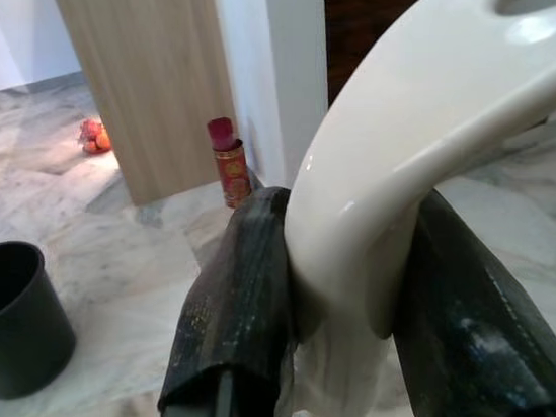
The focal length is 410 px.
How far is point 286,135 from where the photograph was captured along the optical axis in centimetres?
110.4

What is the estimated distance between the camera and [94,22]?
3.817 feet

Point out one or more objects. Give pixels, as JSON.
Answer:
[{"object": "dustpan handle", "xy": [418, 126]}]

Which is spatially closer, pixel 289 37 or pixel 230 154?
pixel 289 37

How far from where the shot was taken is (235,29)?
3.754 ft

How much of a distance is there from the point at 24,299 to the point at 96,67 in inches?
29.23

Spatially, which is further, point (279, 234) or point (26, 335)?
point (26, 335)

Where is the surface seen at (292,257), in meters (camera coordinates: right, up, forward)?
(0.002, -0.008, 0.065)

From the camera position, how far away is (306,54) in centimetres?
99.2

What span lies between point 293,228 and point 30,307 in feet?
3.208

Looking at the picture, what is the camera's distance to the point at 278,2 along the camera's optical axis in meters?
0.905

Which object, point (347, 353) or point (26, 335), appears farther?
point (26, 335)

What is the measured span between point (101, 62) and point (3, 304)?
0.744 m

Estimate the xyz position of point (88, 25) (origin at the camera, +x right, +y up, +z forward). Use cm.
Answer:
(-56.1, 54.2, 116.1)

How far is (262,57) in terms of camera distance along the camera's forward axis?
1.016m

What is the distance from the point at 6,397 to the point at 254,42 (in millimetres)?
1034

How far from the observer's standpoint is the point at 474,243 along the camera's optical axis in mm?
66

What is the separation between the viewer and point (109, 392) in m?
0.933
